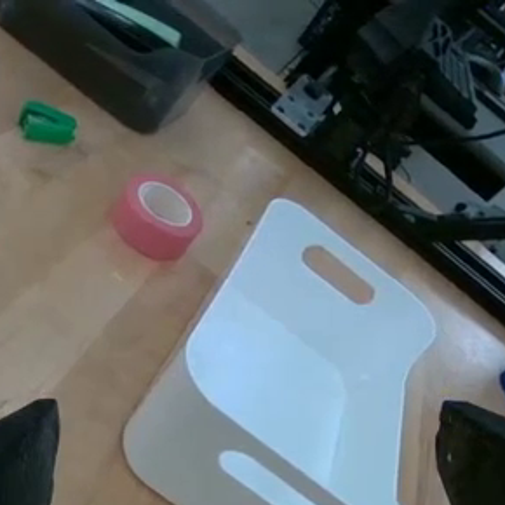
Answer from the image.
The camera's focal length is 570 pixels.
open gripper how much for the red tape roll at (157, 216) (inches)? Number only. 2.2
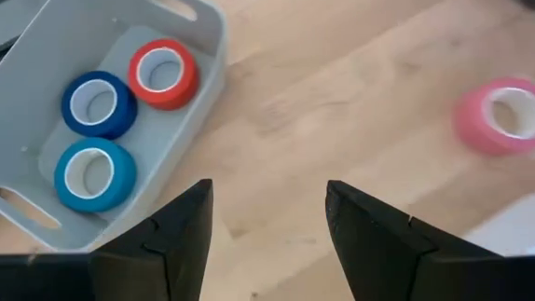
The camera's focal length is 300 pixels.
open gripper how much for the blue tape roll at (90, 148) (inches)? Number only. 2.6
